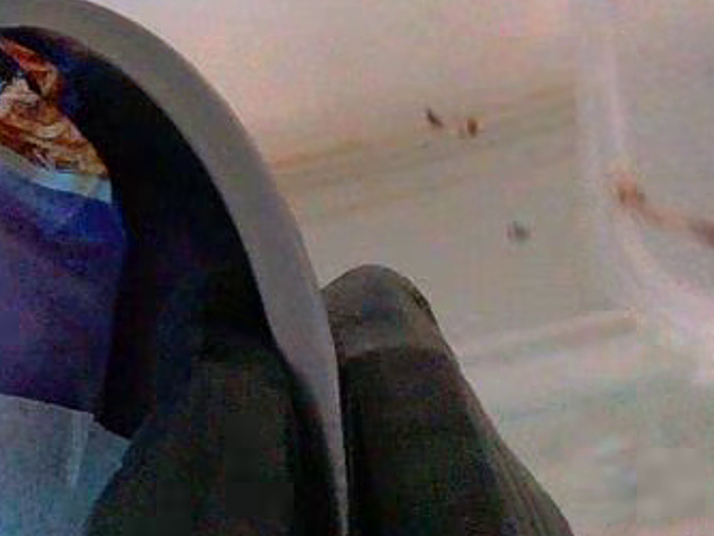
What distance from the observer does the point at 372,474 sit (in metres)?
0.066

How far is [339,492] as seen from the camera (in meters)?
0.068

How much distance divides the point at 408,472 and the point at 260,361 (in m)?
0.016

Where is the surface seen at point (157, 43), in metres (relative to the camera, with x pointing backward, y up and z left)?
(-0.106, 0.028, 0.025)

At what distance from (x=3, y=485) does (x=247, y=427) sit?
0.128 ft

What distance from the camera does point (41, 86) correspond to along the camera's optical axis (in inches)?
4.39

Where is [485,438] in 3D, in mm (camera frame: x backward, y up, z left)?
(-66, -13, -9)

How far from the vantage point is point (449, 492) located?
62mm

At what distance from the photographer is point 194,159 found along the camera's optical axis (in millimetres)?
98

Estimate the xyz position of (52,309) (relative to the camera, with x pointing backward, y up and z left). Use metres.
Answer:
(-0.098, -0.005, 0.035)

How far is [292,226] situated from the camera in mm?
85

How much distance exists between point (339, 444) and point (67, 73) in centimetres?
6.7

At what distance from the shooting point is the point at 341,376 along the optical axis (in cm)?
7.6

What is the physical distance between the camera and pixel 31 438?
0.091 metres

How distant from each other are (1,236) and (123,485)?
0.050 m

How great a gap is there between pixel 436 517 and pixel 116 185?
66mm

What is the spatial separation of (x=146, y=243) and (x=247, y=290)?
26mm

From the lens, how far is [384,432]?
0.067m
